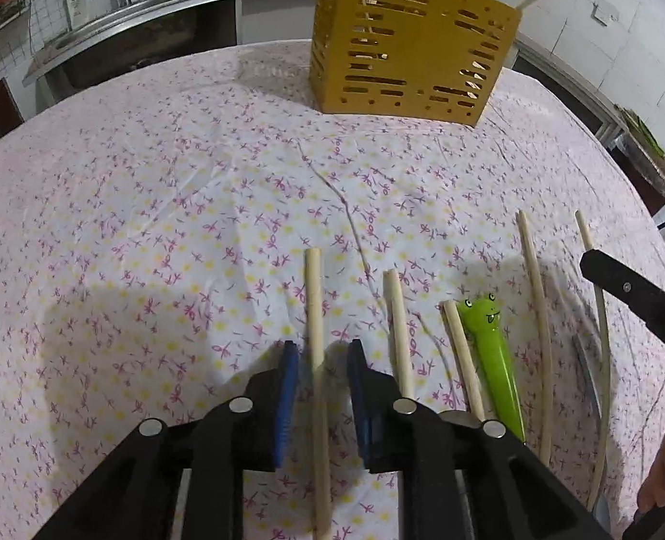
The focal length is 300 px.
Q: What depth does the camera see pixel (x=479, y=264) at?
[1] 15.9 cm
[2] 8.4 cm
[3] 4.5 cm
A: 1
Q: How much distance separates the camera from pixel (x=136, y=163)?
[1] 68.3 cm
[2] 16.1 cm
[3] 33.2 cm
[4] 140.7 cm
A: 2
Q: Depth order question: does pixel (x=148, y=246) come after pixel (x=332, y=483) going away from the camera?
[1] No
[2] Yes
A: 2
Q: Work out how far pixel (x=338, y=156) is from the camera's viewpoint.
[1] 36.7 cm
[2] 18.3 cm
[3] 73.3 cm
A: 2
